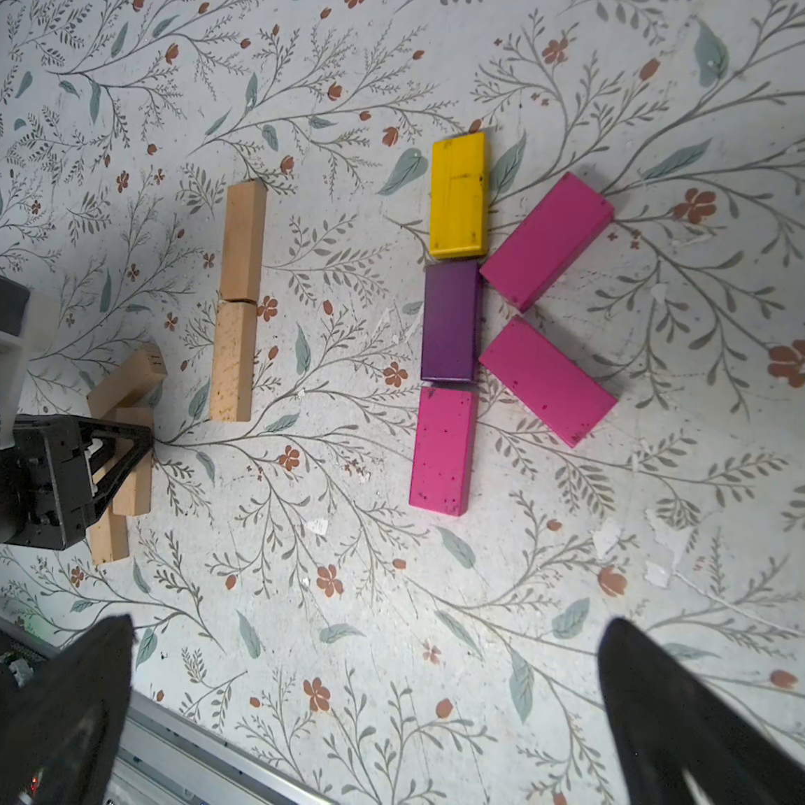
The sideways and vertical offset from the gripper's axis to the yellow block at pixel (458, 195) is 4.6 cm to the right and 5.6 cm up.
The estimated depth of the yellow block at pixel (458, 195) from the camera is 25.3 cm.
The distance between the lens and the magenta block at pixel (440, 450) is 24.7 cm.
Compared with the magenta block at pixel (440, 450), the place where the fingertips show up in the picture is lower.
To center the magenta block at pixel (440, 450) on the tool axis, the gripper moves 3.6 cm to the right and 5.4 cm down.
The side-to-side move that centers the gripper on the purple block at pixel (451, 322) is 4.2 cm to the right.
